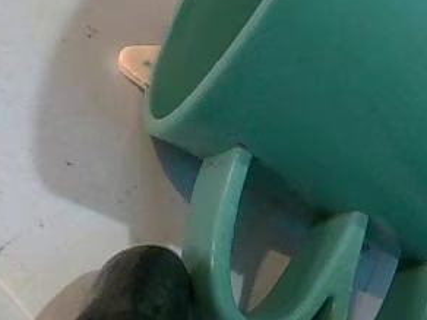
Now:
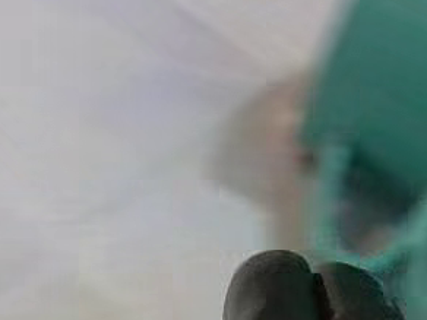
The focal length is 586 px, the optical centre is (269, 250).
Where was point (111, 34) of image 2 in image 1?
out of view
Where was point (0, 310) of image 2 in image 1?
out of view
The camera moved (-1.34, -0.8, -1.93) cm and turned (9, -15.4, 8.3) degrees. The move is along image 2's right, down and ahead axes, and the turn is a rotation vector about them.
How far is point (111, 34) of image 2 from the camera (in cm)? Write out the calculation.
In image 1: out of view, so can't triangulate
Depth ≈ 19.8 cm
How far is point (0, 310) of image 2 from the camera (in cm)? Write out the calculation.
In image 1: out of view, so can't triangulate
Depth ≈ 11.9 cm
